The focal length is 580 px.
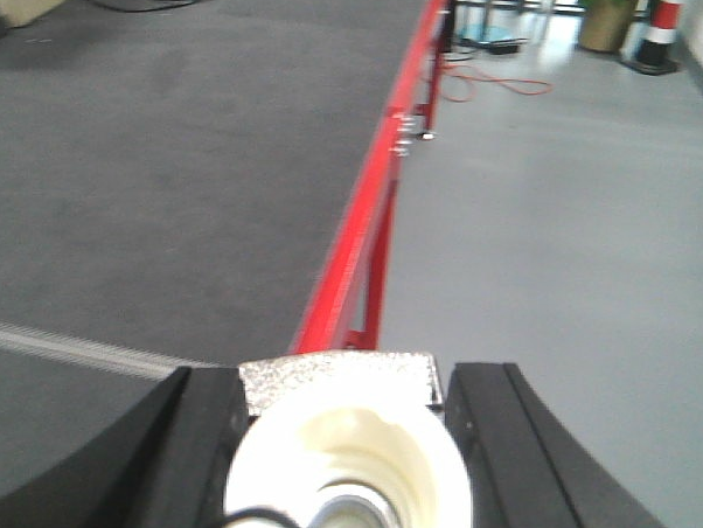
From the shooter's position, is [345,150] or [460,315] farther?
[460,315]

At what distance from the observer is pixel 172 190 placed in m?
0.75

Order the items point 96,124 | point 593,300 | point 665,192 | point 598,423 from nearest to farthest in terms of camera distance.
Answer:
point 96,124
point 598,423
point 593,300
point 665,192

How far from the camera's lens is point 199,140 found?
0.86m

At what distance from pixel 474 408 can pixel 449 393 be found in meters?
0.01

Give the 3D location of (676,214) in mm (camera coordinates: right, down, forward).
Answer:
(1404, -217, 2620)

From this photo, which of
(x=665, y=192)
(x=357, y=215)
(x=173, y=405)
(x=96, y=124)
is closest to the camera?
(x=173, y=405)

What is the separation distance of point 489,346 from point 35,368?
1640 millimetres

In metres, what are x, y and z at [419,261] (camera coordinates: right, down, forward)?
(0.267, -0.012, 2.331)

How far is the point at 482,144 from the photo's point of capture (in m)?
3.08

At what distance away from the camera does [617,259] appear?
93.33 inches

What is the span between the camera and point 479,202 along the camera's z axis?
265.7cm

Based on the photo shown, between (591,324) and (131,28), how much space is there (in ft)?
5.60

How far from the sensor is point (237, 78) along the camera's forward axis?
1.06m

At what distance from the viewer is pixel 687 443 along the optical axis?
5.760ft

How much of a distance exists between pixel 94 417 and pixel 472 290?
6.072ft

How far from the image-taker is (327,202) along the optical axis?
0.73m

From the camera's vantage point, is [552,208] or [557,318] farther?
[552,208]

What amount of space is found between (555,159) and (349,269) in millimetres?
2595

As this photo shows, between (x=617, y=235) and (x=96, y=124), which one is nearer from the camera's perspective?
(x=96, y=124)

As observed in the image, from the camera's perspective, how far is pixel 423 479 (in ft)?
0.32

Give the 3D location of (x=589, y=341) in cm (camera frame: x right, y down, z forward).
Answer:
(79.5, 25.9, 203.8)
